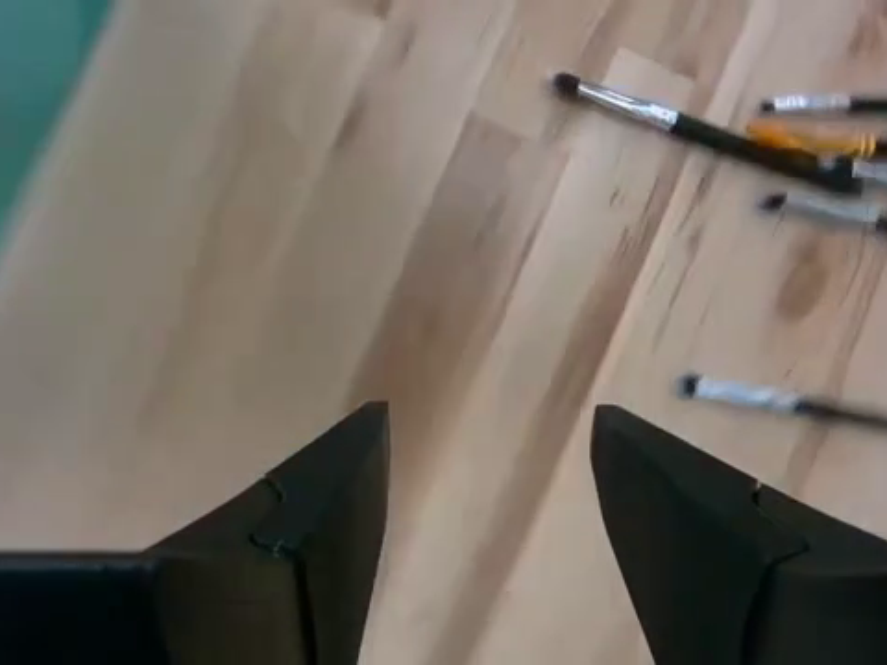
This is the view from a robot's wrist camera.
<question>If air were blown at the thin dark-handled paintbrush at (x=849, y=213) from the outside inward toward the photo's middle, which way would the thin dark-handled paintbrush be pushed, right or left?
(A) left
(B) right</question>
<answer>A</answer>
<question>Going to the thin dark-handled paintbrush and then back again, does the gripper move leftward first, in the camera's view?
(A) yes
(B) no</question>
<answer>B</answer>
